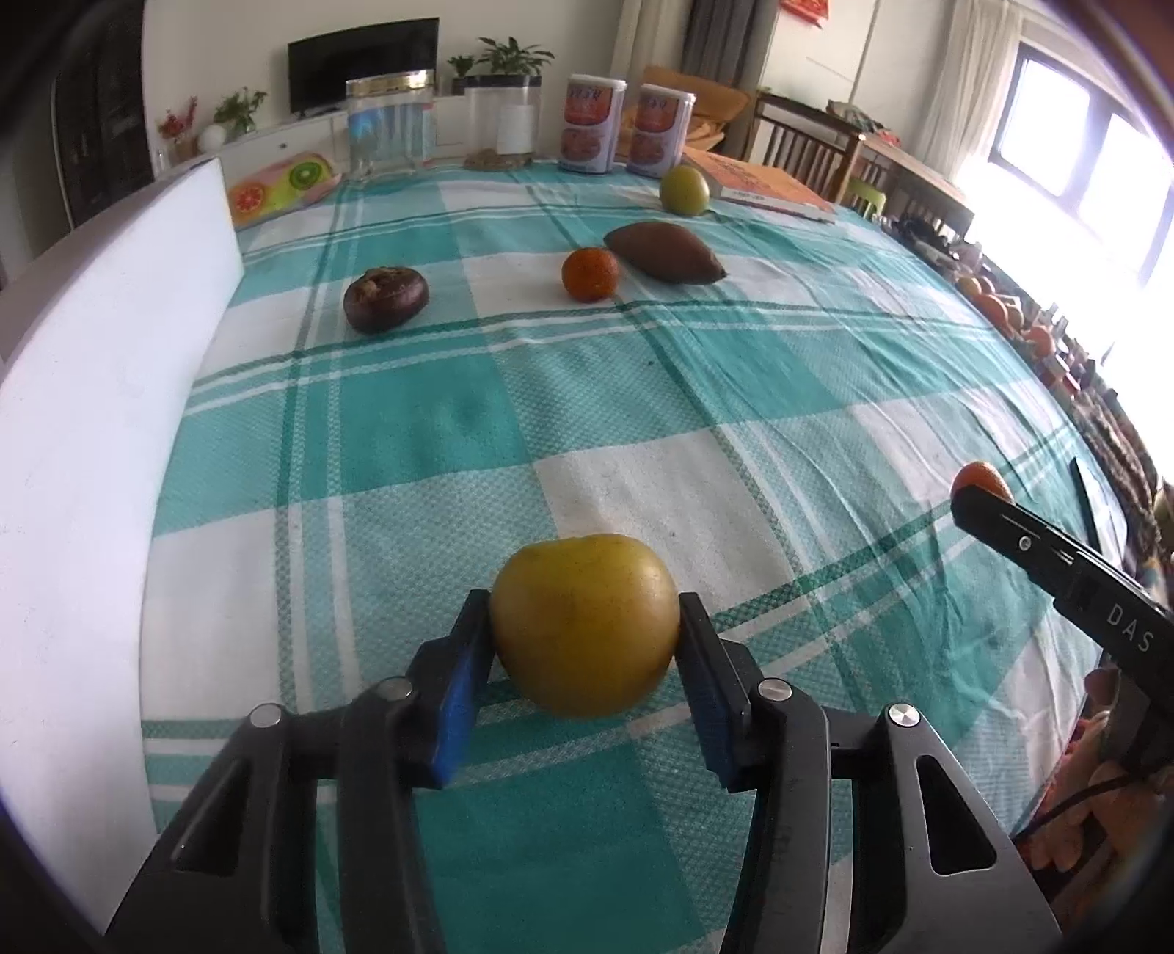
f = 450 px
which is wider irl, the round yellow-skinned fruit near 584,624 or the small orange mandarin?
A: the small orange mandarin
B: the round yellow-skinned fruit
B: the round yellow-skinned fruit

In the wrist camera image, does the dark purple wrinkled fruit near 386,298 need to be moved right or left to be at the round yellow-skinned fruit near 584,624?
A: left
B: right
B: right

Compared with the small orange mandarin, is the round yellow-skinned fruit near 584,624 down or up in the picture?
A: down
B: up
A: down

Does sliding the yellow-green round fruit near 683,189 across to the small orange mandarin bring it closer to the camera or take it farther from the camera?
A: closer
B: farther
A: closer

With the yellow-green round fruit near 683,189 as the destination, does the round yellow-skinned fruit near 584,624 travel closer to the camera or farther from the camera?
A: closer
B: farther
B: farther

